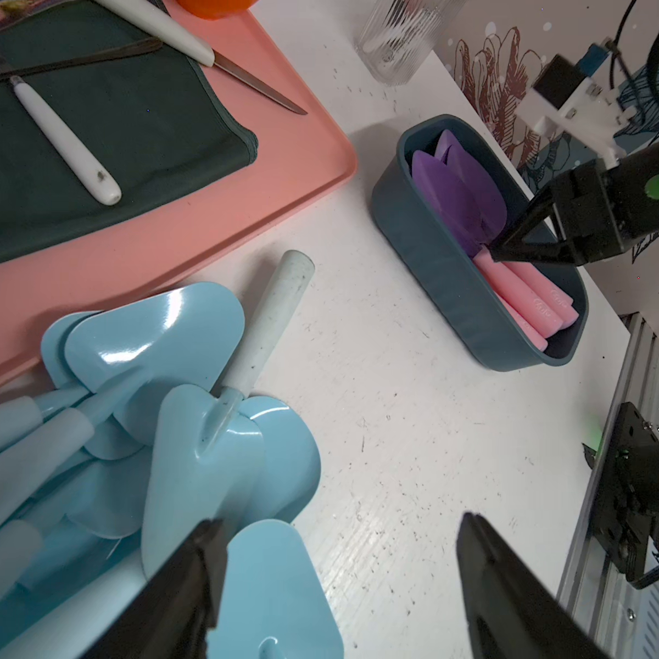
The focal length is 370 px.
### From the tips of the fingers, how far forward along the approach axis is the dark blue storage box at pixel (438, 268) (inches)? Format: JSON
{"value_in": 10.0}

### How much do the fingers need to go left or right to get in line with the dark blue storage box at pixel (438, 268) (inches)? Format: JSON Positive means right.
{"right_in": 3.4}

